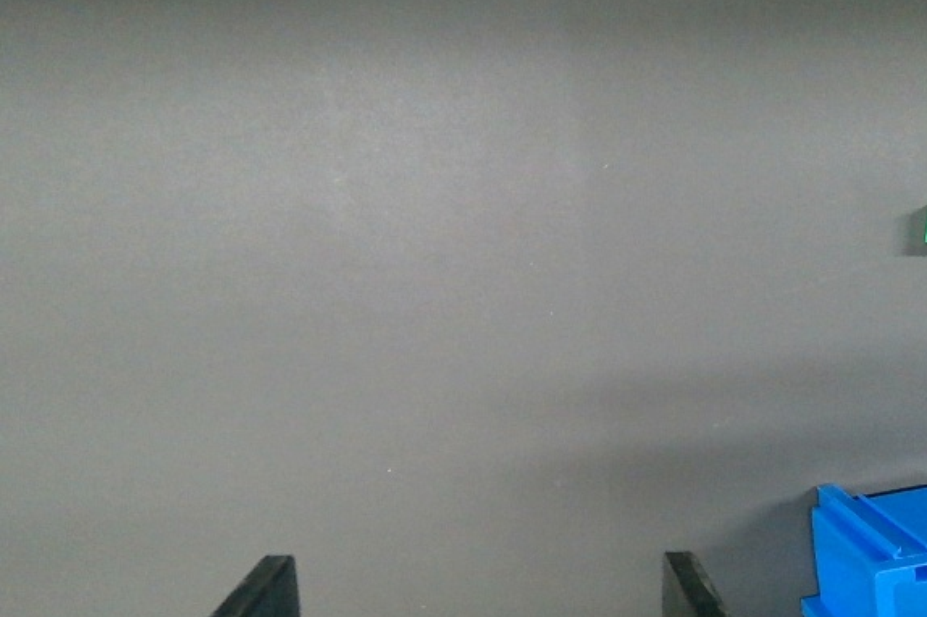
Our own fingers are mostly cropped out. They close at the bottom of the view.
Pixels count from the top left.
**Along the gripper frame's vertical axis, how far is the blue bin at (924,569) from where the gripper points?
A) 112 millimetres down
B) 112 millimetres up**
A)

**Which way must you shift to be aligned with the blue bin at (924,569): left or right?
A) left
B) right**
B)

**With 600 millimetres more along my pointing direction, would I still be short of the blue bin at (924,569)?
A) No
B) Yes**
A)

